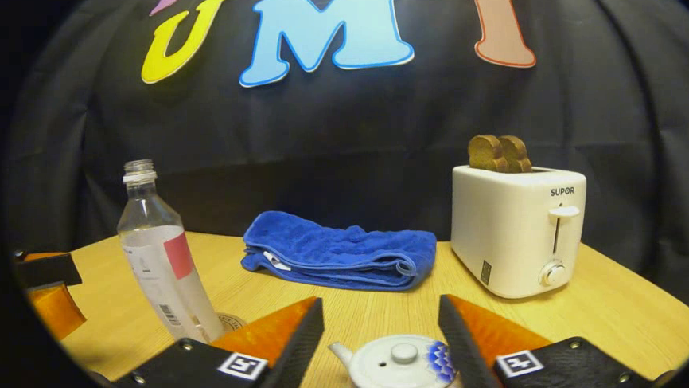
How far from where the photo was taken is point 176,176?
51.3 cm

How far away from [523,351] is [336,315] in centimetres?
22.2

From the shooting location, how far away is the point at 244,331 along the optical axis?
0.10m

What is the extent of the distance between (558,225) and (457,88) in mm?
329

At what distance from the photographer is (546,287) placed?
204 millimetres

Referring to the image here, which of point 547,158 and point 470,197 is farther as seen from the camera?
point 547,158

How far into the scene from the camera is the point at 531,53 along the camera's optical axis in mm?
358

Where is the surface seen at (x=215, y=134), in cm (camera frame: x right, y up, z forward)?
(-27.1, 13.6, 46.9)

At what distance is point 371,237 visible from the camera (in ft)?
1.39

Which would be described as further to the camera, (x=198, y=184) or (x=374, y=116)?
(x=198, y=184)

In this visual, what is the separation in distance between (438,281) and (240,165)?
16.55 inches

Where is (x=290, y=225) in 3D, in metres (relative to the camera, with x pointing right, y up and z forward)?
(-0.101, -0.064, 0.459)

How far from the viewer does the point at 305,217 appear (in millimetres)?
487

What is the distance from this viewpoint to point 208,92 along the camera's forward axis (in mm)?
454

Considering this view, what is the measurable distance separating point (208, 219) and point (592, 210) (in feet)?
2.81

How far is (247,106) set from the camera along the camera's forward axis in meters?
0.45

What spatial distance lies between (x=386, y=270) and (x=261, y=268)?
0.20m

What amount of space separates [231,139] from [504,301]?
0.54 metres

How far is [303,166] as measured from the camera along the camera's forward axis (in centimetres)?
45.8

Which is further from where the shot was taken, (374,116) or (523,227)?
(374,116)

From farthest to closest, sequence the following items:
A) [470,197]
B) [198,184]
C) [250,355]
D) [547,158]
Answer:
[198,184] > [547,158] > [470,197] > [250,355]

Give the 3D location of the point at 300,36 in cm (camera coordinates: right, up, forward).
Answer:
(-9.8, 34.3, 40.3)

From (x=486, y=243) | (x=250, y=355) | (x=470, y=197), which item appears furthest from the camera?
(x=470, y=197)
